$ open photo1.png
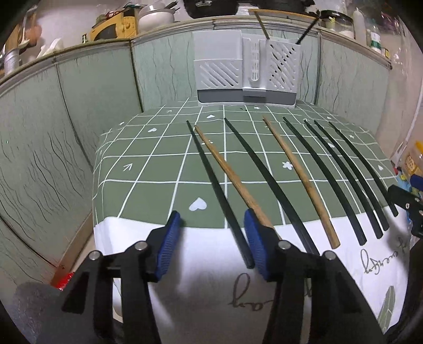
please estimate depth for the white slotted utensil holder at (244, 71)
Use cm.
Close to 30 centimetres.
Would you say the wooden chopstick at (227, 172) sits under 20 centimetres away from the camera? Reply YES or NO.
YES
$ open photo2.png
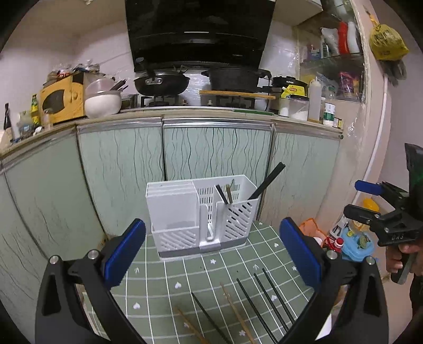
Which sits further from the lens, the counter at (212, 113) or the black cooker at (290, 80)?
I'd go with the black cooker.
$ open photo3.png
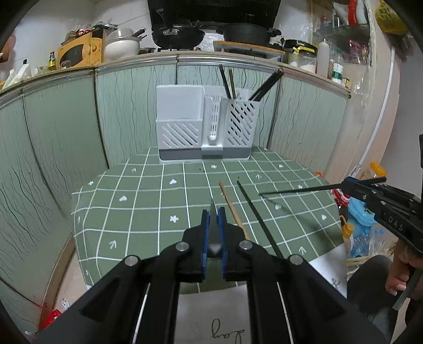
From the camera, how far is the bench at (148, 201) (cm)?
Estimated at 28 centimetres.
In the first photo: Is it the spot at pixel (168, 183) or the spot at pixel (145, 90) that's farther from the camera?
Farther: the spot at pixel (145, 90)
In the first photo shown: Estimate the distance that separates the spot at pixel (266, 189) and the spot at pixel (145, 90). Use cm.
Close to 86 centimetres.
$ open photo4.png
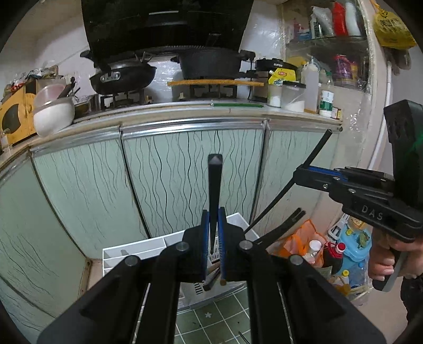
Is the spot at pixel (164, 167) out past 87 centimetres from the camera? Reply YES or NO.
NO
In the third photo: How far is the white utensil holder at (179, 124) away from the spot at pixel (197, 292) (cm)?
I get 32 centimetres.
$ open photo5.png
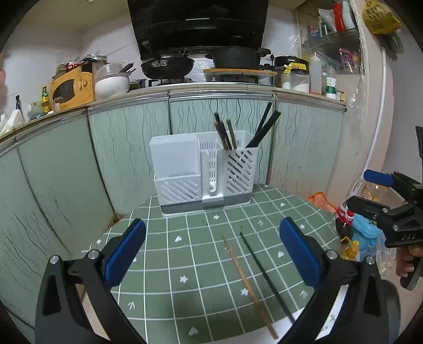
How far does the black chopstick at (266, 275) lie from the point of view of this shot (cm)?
About 24 centimetres.
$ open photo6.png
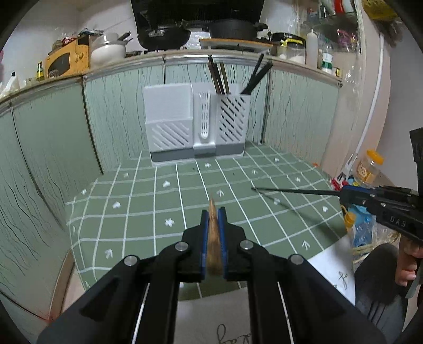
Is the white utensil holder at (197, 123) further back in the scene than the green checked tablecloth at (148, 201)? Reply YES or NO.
YES
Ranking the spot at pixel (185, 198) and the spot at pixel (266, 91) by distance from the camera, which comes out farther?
The spot at pixel (266, 91) is further.
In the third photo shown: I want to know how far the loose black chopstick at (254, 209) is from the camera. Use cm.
About 28 centimetres.
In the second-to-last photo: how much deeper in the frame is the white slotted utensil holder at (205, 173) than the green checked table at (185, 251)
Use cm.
About 7 centimetres.
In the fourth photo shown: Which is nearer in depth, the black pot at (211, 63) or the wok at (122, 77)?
The wok, by the look of it.
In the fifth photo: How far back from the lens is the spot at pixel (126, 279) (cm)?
I'd estimate 23 centimetres.
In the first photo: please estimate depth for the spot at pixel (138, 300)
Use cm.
Around 4 centimetres.
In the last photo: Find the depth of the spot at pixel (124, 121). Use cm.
It's 67 centimetres away.
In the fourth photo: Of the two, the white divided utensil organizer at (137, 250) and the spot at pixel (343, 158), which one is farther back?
The spot at pixel (343, 158) is the farther one.
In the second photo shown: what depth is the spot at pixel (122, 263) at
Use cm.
About 7 centimetres.
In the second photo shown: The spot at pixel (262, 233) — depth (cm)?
It's about 47 centimetres away.
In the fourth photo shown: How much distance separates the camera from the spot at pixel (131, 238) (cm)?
It's about 62 centimetres away.
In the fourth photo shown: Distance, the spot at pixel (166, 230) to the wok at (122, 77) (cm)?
Approximately 65 centimetres.
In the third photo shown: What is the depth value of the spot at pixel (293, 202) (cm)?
Looks like 31 centimetres.
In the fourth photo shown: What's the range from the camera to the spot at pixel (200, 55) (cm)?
Looks like 53 centimetres.
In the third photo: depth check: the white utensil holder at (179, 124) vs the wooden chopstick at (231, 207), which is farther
I'd go with the white utensil holder.
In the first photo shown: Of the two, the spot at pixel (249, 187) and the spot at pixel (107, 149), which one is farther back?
That's the spot at pixel (107, 149).
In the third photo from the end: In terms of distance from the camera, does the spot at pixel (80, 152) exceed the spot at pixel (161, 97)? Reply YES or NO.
NO
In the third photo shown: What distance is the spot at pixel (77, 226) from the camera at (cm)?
Somewhere near 21 centimetres.
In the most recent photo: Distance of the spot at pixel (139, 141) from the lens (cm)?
It's 74 centimetres away.
